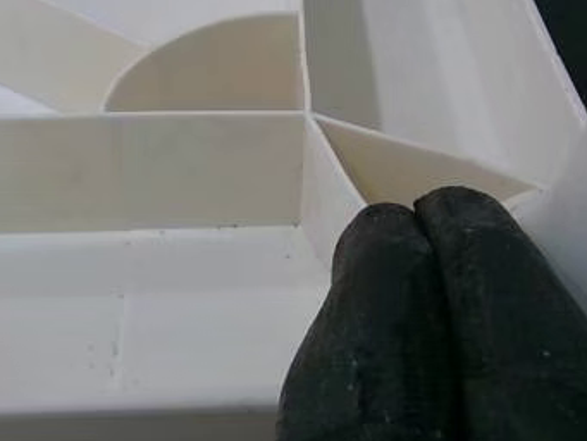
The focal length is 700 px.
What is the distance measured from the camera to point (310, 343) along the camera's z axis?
7.0 centimetres

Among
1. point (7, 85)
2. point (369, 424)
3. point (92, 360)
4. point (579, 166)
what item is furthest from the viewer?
point (7, 85)

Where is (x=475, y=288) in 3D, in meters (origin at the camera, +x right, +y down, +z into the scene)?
(0.018, 0.007, 0.068)

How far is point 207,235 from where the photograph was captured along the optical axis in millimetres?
159

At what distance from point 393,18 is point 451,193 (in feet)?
0.44

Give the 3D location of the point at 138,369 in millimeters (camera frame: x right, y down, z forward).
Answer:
(-29, 28, 141)

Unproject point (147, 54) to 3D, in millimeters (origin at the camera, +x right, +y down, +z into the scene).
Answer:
(-32, -37, 157)

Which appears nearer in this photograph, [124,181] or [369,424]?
[369,424]

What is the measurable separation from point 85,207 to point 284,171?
0.04 meters

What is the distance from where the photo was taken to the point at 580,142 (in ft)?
0.26

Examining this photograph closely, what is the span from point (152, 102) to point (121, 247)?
0.03 meters

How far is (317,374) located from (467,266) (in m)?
0.02

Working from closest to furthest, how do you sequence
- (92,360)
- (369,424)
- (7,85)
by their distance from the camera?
(369,424) < (92,360) < (7,85)

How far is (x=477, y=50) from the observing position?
0.19 metres

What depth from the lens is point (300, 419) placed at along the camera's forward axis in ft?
0.21

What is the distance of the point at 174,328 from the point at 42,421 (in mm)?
38

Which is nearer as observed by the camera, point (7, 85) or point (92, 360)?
point (92, 360)

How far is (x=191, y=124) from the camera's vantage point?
0.469ft

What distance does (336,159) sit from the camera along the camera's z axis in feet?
0.44

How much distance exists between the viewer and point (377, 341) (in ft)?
0.21

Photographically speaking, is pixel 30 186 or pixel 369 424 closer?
pixel 369 424

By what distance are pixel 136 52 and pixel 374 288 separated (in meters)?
0.11

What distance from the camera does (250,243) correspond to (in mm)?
157
